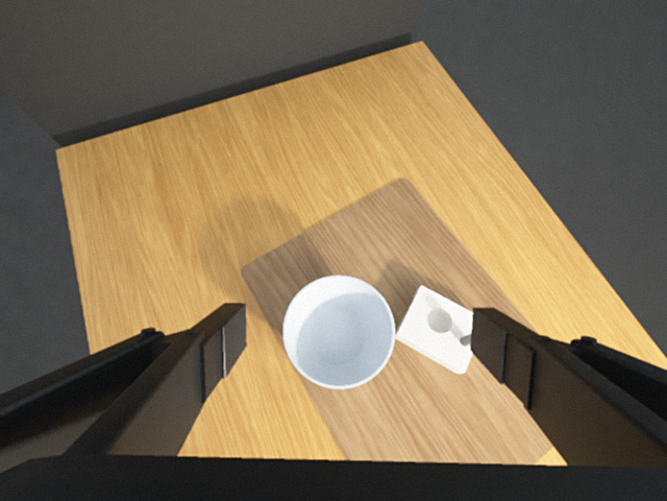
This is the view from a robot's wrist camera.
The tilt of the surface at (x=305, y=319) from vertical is 30°.
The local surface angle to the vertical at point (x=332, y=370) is 31°.
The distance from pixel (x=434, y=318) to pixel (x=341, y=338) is 0.118 m.
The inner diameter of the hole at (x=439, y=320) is 0.031 m.
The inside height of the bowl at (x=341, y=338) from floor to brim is 0.052 m.
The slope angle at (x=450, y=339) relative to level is 0°.
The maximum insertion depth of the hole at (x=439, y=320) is 0.015 m.
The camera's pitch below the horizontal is 67°.
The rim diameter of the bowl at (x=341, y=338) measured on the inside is 0.115 m.
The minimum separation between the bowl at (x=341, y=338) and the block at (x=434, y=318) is 0.021 m.
